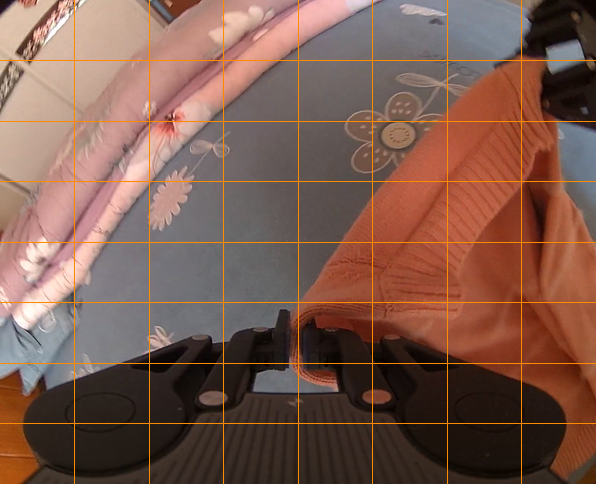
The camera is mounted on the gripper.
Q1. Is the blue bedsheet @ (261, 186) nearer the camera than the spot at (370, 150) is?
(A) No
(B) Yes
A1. A

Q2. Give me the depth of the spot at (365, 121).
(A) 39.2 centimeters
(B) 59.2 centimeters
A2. A

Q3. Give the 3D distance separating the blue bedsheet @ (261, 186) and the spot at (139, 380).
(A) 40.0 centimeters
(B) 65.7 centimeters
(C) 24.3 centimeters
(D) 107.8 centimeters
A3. A

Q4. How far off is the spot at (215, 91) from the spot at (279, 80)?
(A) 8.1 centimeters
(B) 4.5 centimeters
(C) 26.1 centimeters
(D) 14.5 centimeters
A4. D

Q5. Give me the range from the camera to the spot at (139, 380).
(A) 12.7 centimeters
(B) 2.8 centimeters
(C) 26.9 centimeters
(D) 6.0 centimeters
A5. D

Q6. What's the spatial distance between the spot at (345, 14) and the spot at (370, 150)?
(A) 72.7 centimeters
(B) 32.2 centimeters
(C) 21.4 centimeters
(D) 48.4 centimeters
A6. D

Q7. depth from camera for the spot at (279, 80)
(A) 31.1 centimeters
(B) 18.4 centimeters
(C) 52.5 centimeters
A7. C

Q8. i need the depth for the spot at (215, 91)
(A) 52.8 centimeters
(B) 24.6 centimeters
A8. A

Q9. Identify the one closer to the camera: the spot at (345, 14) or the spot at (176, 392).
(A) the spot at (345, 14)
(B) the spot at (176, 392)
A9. B

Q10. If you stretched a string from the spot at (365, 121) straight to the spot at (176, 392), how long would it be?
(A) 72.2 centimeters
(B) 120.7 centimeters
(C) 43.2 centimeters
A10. C

